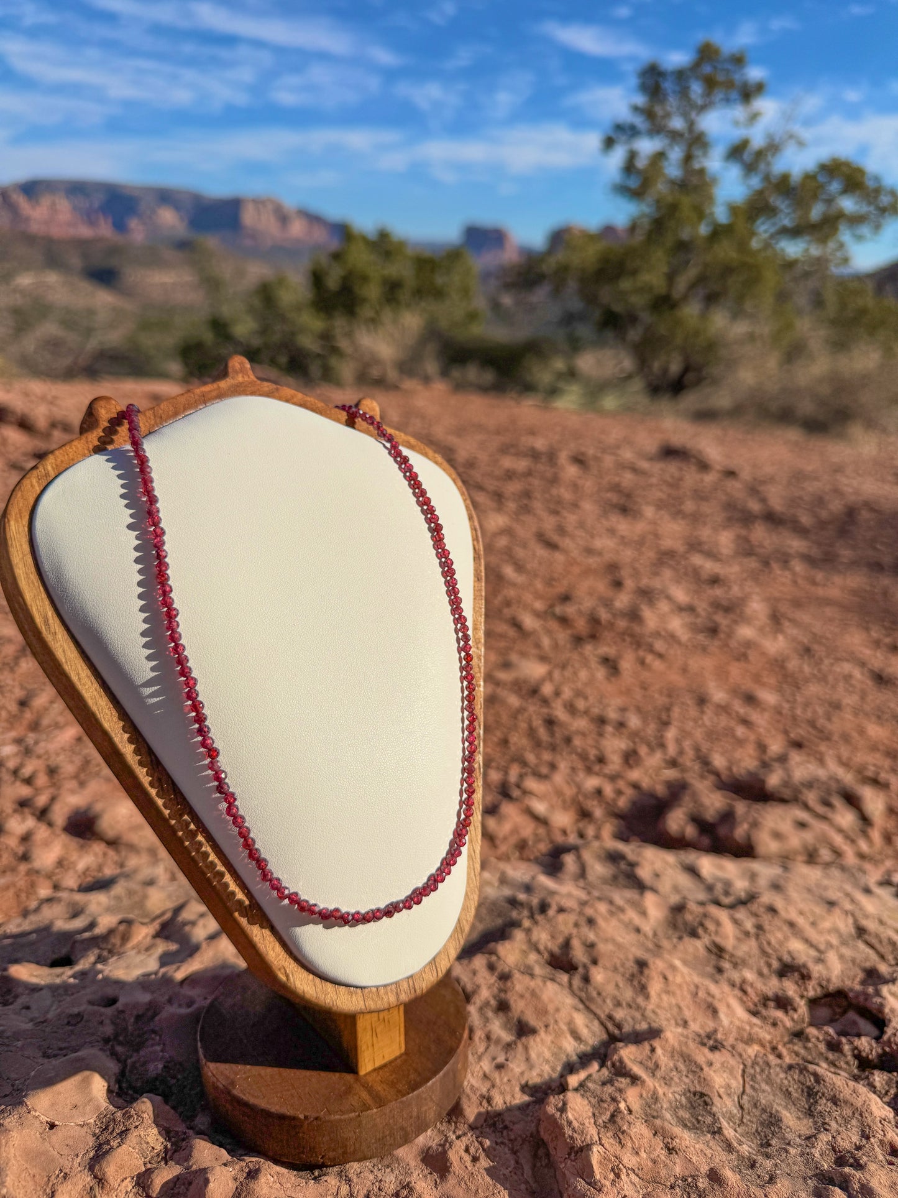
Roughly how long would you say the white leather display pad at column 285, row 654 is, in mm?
~208 mm

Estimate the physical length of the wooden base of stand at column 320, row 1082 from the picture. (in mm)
~100 mm

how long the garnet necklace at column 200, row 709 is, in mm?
~200 mm

